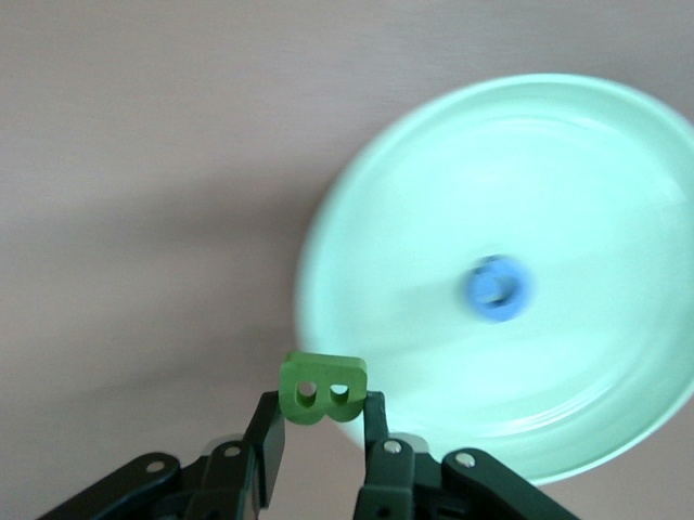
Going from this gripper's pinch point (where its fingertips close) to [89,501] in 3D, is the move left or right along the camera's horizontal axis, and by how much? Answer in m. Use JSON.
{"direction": "left", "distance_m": 0.049}

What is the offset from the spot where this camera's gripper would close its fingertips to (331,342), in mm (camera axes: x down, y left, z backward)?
(-21, -2, -37)

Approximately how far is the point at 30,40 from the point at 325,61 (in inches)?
4.90

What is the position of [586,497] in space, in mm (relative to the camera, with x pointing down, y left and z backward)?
(141, -141, -248)

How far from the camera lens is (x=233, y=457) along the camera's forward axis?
0.369 feet

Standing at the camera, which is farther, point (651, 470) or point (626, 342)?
point (651, 470)

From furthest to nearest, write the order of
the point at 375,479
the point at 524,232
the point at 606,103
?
the point at 524,232
the point at 606,103
the point at 375,479

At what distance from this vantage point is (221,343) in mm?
216

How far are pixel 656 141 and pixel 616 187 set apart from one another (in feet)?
0.080

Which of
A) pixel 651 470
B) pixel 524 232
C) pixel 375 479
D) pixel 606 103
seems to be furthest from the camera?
pixel 651 470

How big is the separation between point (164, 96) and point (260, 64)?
0.045m

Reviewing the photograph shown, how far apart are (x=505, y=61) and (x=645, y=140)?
7.1 centimetres

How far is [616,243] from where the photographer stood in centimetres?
20.3

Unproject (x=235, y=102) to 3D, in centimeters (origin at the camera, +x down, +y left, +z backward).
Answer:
(-7.1, 5.1, -18.6)

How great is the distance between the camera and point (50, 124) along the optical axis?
185mm

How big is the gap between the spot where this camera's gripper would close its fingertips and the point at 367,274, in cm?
6.8

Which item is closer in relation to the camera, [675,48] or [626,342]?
[675,48]

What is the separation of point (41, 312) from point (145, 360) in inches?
2.19

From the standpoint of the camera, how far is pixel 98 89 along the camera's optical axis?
0.182 metres

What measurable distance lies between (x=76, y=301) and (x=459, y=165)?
19.8cm

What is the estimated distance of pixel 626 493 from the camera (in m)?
0.249

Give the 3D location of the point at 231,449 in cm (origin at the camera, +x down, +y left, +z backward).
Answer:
(5.2, 3.3, -11.6)

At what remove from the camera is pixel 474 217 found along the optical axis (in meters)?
0.198

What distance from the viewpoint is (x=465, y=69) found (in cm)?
18.4

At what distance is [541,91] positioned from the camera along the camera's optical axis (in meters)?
0.173

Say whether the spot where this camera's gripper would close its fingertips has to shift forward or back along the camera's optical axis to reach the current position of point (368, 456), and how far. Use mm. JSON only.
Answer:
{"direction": "back", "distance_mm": 40}

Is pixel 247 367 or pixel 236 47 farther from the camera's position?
pixel 247 367
